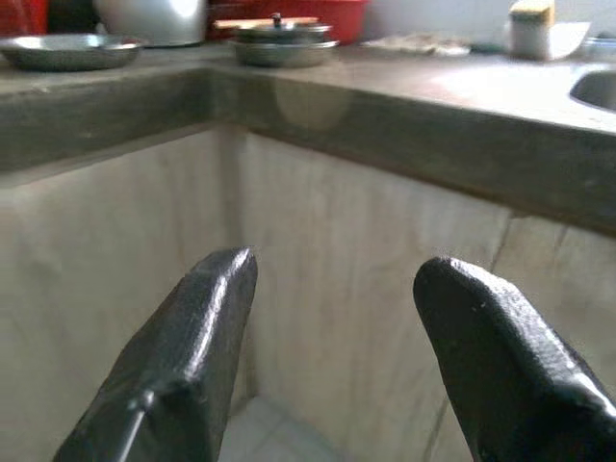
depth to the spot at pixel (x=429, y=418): 63.2 cm
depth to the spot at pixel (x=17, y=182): 41.9 cm
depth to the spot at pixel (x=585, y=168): 33.9 cm
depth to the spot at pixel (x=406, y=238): 50.7 cm
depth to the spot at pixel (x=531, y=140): 35.5 cm
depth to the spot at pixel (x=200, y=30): 78.0 cm
